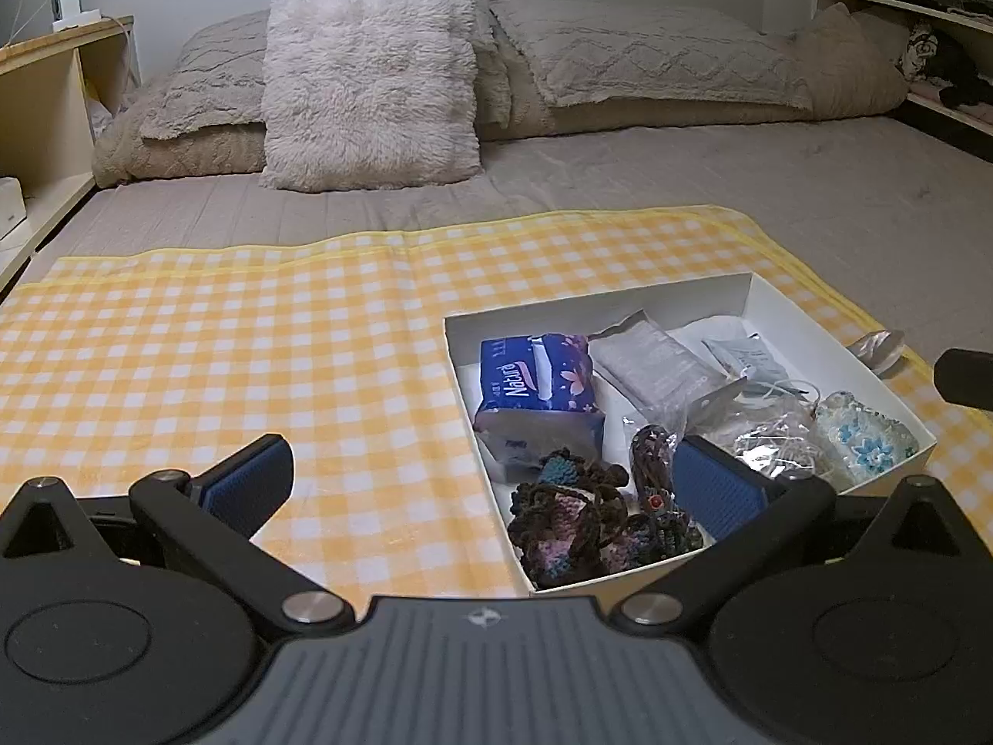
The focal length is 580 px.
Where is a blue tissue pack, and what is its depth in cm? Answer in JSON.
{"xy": [537, 409], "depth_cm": 35.6}
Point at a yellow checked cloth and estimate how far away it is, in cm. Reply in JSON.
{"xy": [109, 370], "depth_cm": 46.2}
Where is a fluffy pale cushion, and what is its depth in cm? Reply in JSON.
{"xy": [370, 65], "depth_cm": 82.7}
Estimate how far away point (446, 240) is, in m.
0.71
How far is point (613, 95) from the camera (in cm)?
105.6
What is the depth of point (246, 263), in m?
0.66
